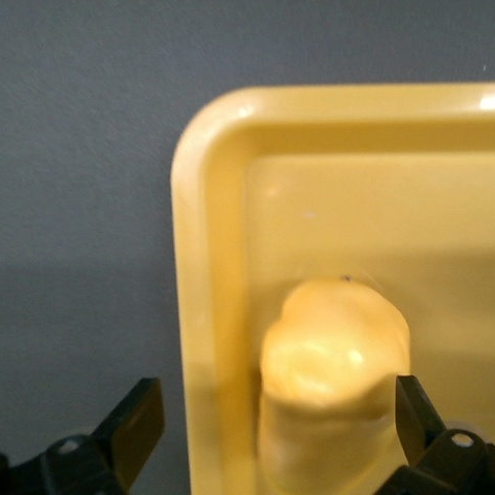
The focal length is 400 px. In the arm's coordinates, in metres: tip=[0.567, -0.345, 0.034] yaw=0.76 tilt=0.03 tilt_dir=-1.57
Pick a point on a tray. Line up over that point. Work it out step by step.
Tray: at (472, 200)
Spot straight below the gripper: (280, 403)
Error right in the image ≈ 0.089 m
Error up in the image ≈ 0.082 m
Image right, in the arm's axes = (cos(yaw), sin(yaw)) = (cos(0.76), sin(0.76)) = (0.725, 0.689)
Image up, in the arm's axes = (-sin(yaw), cos(yaw)) = (-0.689, 0.725)
Move = error right × image right + error up × image up = 0.089 × (0.725, 0.689) + 0.082 × (-0.689, 0.725) = (0.008, 0.121) m
Goal = tip + move = (0.567, -0.345) + (0.008, 0.121) = (0.575, -0.224) m
Distance to move = √(0.008² + 0.121²) = 0.121 m
Lined up to begin with (within 0.02 m)? 0.121 ≥ 0.02, so no
